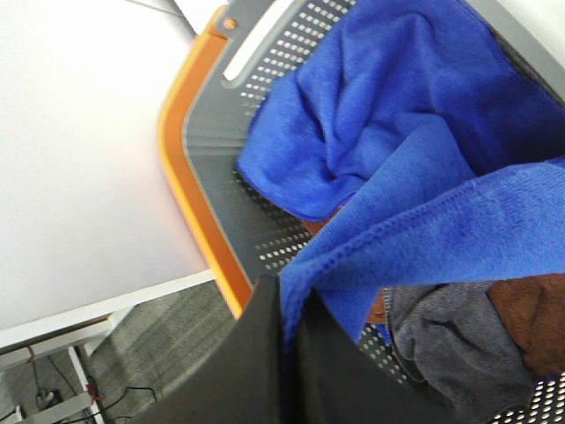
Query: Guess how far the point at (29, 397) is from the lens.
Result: I'd say 230.1 cm.
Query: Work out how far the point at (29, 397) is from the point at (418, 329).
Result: It comes to 257.7 cm.
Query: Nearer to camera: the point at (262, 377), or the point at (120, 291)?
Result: The point at (262, 377) is nearer.
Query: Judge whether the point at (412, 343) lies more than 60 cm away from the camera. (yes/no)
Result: no
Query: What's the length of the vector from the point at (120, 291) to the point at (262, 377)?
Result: It comes to 25.4 cm.
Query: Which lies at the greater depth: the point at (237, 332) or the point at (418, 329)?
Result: The point at (418, 329) is deeper.
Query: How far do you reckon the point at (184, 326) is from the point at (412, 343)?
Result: Close to 139.4 cm.
